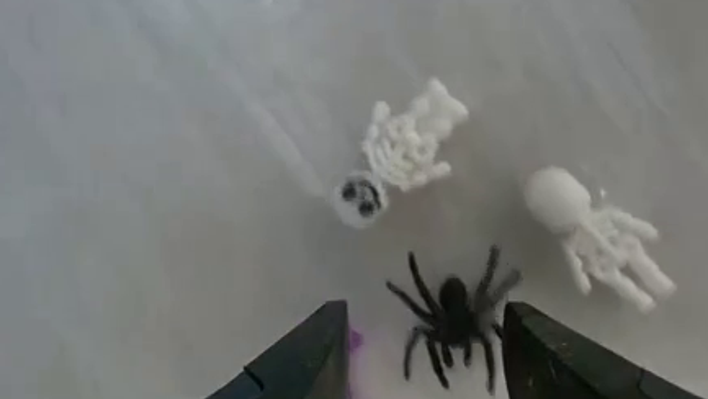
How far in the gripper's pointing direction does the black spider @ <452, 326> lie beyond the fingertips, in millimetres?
17 millimetres

